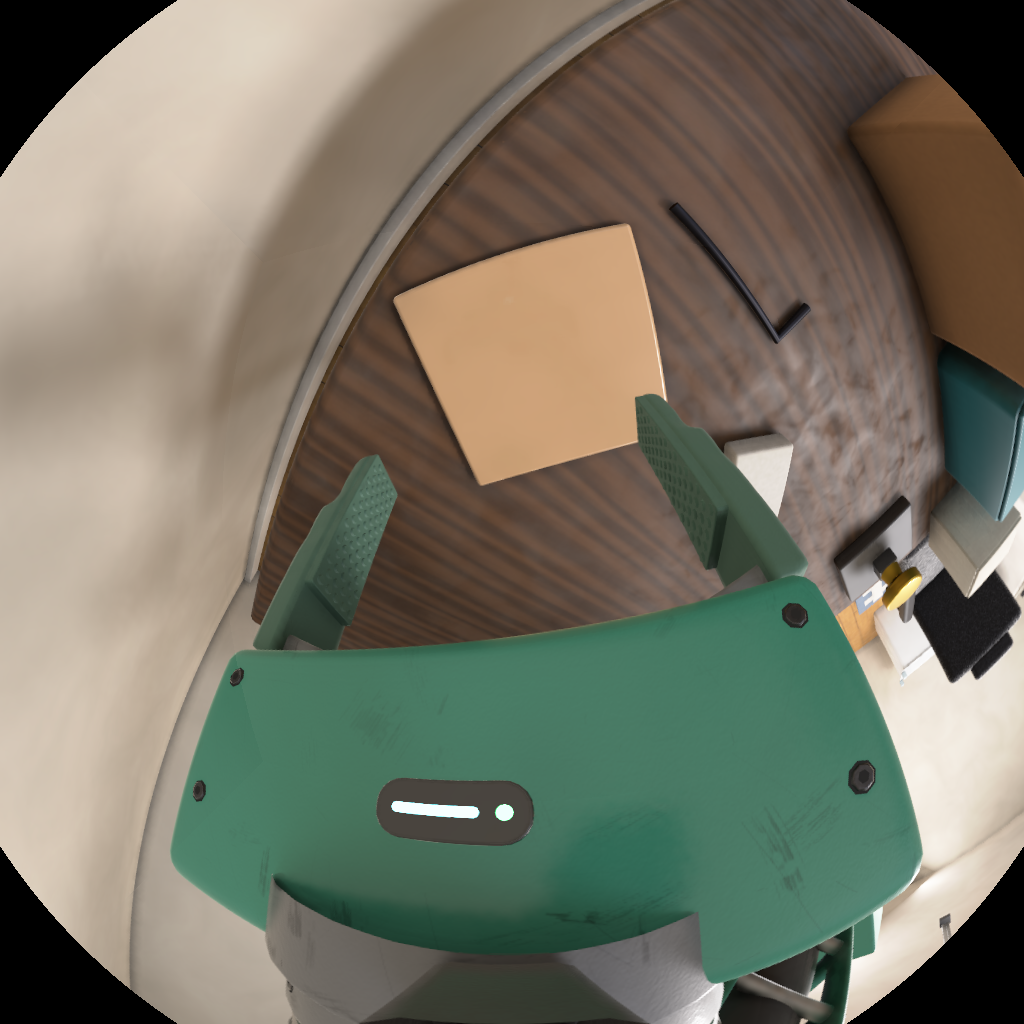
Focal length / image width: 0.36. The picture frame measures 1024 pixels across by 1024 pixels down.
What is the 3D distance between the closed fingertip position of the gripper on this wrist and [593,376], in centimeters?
11.4

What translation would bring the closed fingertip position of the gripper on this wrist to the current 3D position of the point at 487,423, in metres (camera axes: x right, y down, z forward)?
(-0.015, -0.034, 0.101)

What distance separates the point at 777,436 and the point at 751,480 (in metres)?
0.045

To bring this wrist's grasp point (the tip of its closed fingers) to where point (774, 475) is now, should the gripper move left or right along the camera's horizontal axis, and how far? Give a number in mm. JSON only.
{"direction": "right", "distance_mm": 220}

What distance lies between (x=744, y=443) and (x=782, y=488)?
6.1 cm

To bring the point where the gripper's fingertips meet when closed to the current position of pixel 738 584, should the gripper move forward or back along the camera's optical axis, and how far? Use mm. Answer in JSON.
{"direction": "back", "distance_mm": 82}

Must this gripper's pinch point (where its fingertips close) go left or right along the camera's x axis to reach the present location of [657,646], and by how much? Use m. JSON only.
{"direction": "right", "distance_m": 0.021}

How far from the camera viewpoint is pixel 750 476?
0.252 m

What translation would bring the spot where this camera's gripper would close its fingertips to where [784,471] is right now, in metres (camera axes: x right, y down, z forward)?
(0.230, -0.008, 0.104)

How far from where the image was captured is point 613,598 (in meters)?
0.377

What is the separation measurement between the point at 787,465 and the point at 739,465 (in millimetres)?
52

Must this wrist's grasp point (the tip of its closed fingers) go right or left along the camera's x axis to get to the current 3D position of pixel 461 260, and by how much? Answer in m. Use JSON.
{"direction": "left", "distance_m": 0.028}

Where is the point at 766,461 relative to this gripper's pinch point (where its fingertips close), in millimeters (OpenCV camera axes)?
(204, -14, 99)

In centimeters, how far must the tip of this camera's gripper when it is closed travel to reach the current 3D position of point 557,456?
12.3

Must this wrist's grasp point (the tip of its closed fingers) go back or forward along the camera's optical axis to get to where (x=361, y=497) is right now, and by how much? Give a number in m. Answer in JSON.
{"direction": "back", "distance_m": 0.018}

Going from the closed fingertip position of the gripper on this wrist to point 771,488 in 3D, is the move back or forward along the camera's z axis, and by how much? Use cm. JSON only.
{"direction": "forward", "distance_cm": 11.5}

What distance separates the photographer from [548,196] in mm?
157

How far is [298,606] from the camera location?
0.086 m

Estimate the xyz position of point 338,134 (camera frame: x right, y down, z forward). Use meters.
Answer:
(-0.218, -0.474, 0.248)

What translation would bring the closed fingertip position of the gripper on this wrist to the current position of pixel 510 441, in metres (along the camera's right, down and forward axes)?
(0.001, -0.023, 0.109)
